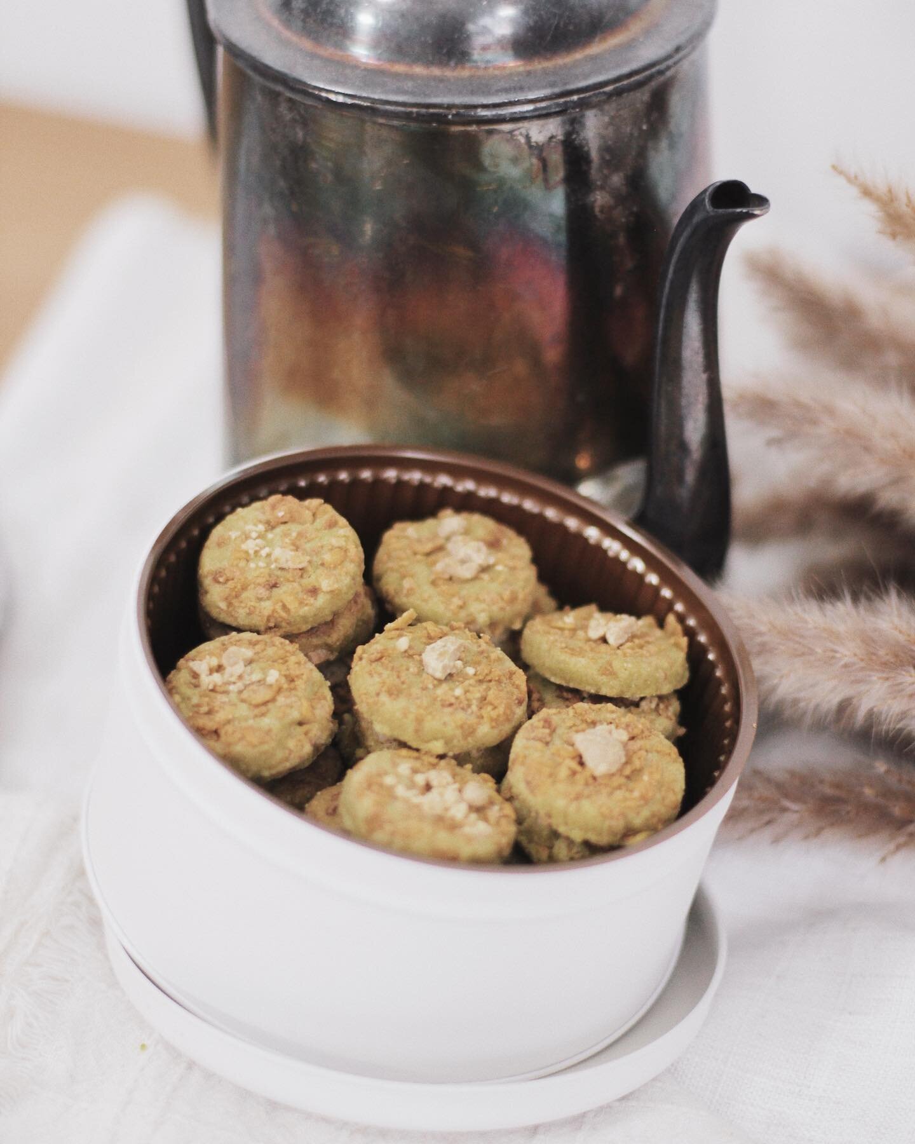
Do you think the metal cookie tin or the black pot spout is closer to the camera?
The metal cookie tin
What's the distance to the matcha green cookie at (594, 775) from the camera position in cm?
39.5 centimetres
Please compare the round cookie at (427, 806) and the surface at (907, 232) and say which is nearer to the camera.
The round cookie at (427, 806)
